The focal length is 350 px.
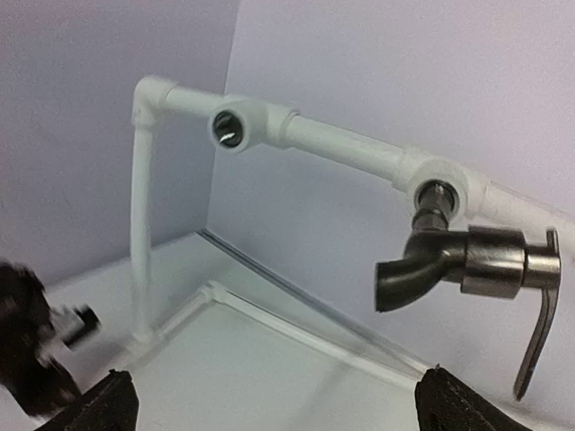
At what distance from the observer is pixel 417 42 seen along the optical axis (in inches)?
18.75

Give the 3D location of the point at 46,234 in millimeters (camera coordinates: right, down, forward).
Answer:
(-427, 33, 513)

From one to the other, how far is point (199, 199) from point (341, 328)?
17.48 inches

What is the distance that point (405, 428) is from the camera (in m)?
0.439

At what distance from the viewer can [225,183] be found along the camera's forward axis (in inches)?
31.35

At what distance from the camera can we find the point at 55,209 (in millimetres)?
511

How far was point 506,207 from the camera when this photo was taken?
19.6 centimetres

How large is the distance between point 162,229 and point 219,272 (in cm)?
17.4

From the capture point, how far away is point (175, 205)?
756 mm

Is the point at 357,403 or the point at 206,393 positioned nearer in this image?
the point at 206,393

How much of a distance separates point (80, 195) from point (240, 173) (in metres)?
0.348

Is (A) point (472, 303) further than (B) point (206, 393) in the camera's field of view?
Yes

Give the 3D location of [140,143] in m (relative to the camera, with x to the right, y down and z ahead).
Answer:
(-0.149, -0.074, 0.325)

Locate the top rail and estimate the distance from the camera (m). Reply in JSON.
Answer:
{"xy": [344, 145], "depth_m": 0.239}

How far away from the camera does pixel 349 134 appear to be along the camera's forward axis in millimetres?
241

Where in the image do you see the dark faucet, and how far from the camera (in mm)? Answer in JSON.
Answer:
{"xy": [464, 265], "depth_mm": 122}

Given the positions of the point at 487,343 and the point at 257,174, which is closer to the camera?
the point at 487,343

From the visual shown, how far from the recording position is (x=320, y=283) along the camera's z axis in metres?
0.708

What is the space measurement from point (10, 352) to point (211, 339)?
34.0cm
